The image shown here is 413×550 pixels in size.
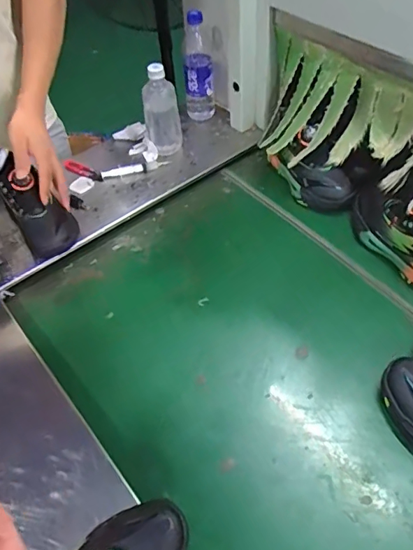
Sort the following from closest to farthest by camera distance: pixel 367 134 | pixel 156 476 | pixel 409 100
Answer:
pixel 156 476, pixel 409 100, pixel 367 134

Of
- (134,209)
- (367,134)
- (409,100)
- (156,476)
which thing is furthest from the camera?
(134,209)

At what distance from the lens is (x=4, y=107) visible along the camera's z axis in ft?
2.585

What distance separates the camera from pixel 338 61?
0.789m

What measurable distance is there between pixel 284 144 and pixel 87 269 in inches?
16.73

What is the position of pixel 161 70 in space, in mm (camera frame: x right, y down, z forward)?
(-81, -365, 844)

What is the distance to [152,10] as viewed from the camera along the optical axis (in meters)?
1.492

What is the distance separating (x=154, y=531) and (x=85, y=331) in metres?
0.347

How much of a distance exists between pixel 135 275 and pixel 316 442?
402 mm

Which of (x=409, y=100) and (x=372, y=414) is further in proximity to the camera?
(x=409, y=100)

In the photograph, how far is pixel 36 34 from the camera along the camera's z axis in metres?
0.769

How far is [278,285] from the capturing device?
80.1 cm

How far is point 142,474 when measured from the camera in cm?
63.4

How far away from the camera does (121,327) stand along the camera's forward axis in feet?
2.514

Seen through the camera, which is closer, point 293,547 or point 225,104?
point 293,547

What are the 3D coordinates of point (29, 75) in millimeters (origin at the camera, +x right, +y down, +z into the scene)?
(-286, -323, 765)

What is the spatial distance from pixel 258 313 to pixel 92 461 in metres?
0.327

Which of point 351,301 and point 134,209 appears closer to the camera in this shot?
point 351,301

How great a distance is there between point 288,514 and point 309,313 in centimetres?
29.6

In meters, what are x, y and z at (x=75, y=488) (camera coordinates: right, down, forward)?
(-0.160, 0.261, 0.596)

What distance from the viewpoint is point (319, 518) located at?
23.23 inches

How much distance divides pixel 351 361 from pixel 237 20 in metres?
0.644

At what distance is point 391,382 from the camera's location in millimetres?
640
